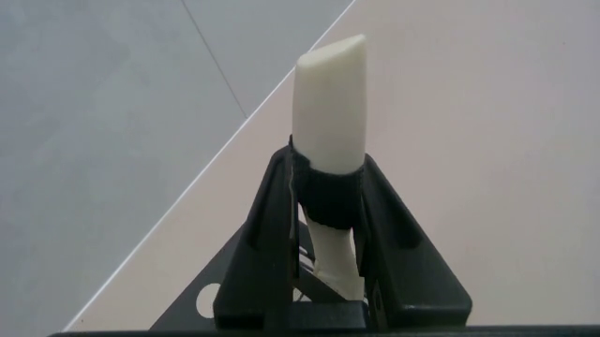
The spot at (480, 183) — depth?
408 millimeters
Is the gap between the camera and the spot at (232, 28) smaller than 800 millimeters? (Y/N)
Y
Along the viewing direction, how far away is the spot at (27, 82)?
330 millimeters
Between the spot at (3, 306) and the spot at (529, 293), which is further from where the shot was taken?
the spot at (3, 306)
What is the direct line distance between the spot at (198, 162) and the spot at (3, 191)?
265 millimeters
